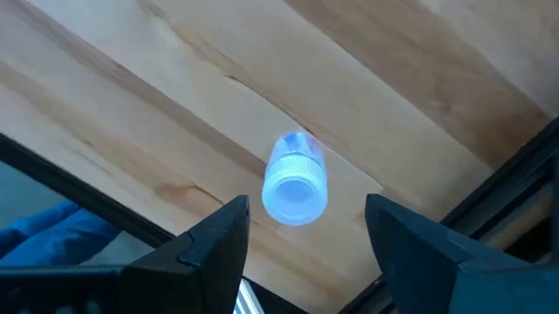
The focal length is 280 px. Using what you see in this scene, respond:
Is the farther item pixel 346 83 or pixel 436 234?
pixel 346 83

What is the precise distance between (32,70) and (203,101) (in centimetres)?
11.5

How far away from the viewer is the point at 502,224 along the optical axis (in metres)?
0.19

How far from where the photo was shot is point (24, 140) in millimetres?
206

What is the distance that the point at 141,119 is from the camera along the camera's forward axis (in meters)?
0.20

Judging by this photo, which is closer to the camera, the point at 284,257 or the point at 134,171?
the point at 134,171

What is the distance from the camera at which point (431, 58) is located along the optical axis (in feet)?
0.56

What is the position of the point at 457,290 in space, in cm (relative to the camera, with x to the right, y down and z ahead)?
(3.7, 2.8, 6.0)

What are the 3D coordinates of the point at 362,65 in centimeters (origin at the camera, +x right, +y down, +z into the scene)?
(4.8, -5.7, 17.5)

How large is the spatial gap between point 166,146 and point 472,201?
8.58 inches

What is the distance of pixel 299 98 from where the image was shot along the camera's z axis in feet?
0.61

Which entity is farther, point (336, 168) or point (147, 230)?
point (147, 230)

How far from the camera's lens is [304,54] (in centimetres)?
17.4

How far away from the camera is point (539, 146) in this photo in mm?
179

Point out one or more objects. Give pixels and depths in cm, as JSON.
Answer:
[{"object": "blue bottle", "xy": [295, 178], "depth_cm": 13.6}]

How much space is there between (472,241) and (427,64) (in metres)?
0.14

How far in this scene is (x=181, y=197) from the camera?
0.22m

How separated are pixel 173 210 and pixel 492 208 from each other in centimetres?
23.0
